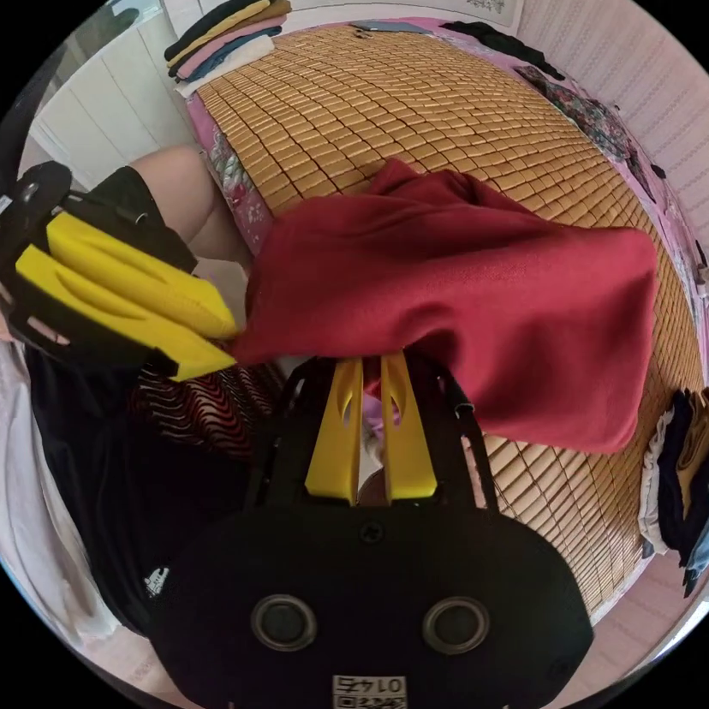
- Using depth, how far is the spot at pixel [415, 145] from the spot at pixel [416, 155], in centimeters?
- 2.3 centimeters
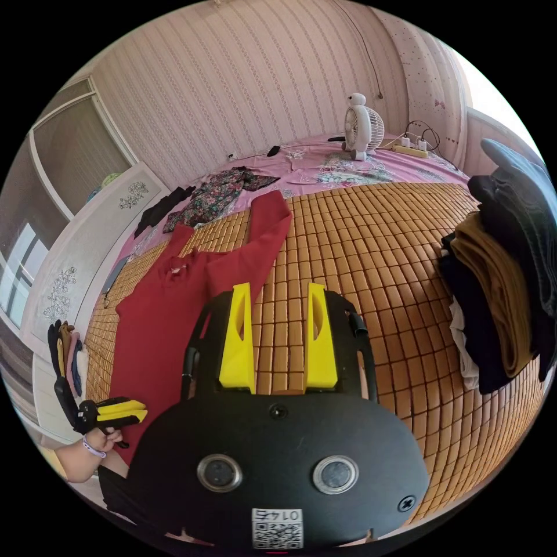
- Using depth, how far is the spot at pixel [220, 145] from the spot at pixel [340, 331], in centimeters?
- 171.0 centimeters
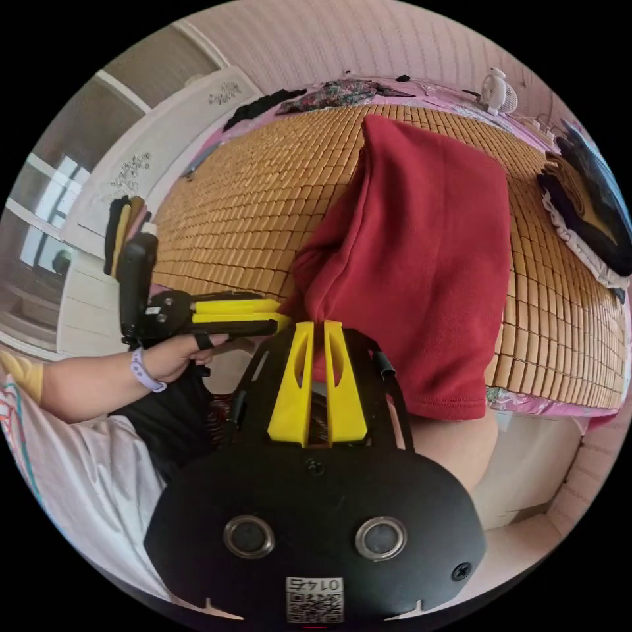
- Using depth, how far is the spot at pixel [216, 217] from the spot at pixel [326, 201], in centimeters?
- 30.8 centimeters
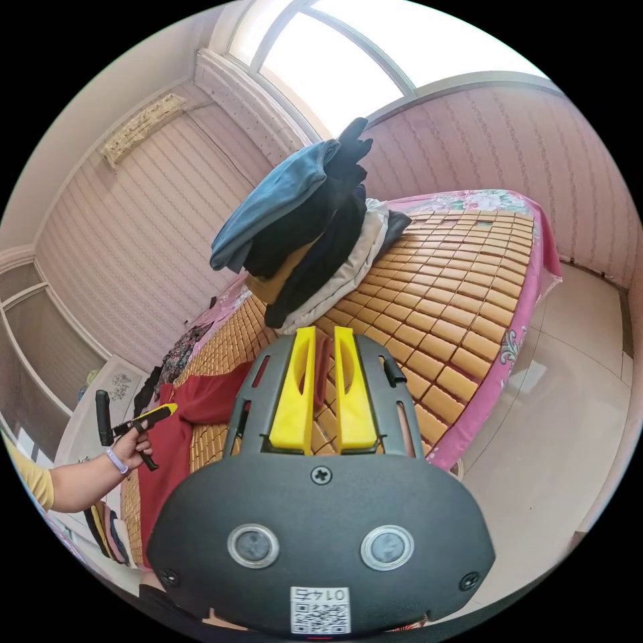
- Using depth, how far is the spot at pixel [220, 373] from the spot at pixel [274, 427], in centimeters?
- 49.5 centimeters
